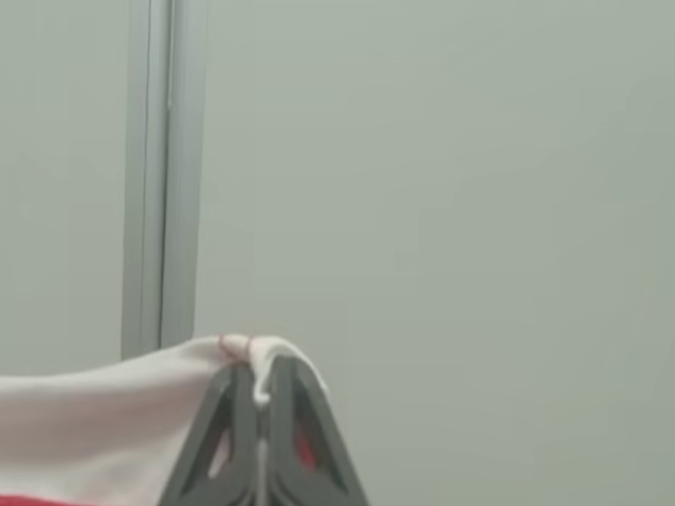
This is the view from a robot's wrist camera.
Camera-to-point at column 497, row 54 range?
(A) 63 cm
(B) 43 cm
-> (A)
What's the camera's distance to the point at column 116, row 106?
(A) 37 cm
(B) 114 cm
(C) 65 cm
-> (C)
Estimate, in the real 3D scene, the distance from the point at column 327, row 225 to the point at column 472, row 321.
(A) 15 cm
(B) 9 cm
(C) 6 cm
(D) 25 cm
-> (A)
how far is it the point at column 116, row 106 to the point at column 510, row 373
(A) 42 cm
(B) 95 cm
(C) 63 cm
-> (A)
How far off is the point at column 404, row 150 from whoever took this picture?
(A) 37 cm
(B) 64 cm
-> (B)
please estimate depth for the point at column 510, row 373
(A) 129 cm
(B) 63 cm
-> (B)
